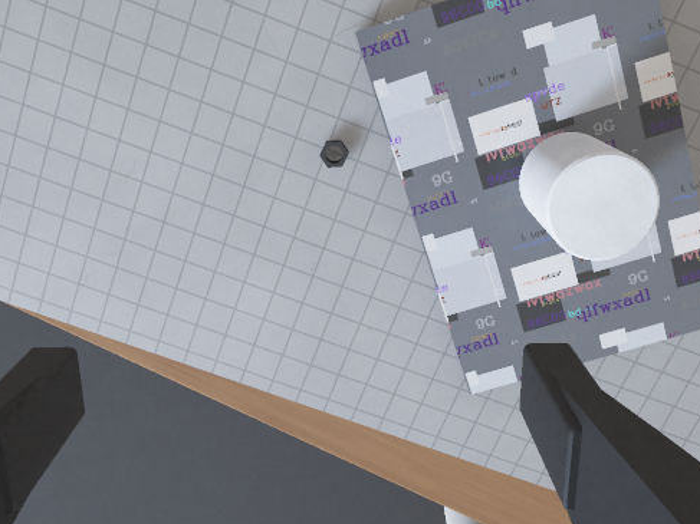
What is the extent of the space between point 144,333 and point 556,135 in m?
0.24

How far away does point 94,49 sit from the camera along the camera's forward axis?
356mm

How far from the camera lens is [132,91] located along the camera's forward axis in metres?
0.36

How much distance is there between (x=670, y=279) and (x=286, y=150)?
210 millimetres

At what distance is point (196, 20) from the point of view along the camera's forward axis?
0.35 m

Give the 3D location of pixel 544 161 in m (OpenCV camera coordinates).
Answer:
(0.089, -0.046, 0.329)

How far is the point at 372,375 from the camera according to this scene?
410 mm

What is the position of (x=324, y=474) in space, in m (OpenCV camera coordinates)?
(-0.043, 0.357, 1.218)

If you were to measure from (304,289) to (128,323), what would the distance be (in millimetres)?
100

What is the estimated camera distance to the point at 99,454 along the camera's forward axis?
3.985 ft

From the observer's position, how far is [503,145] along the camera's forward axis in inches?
14.01

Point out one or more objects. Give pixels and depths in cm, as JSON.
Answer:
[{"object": "book", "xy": [480, 132], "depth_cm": 35.4}, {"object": "cylinder", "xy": [590, 195], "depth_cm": 30.3}, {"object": "nut", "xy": [334, 162], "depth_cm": 36.7}]

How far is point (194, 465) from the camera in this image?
1218 mm

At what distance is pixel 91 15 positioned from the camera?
35.1 cm
